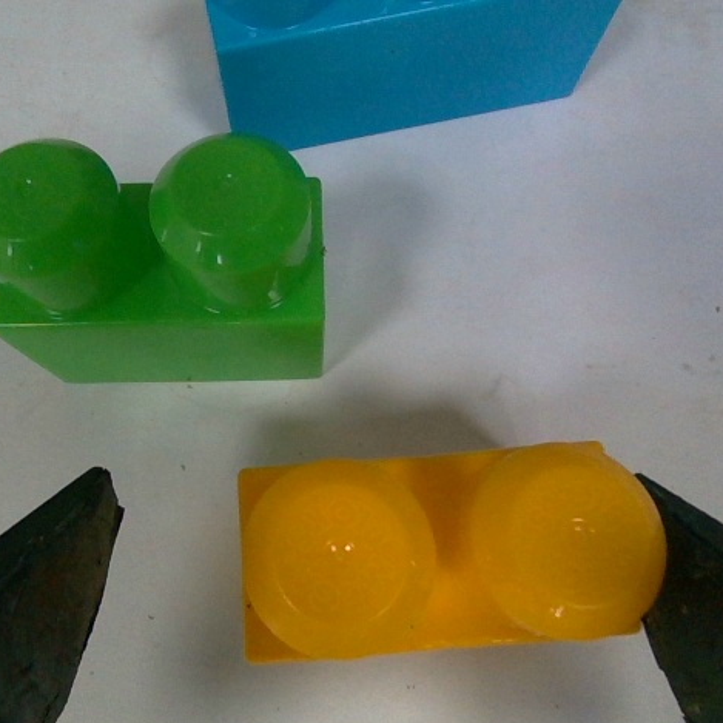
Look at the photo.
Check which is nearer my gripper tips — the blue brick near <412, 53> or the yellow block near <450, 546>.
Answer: yellow block
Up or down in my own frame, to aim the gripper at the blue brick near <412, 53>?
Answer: up
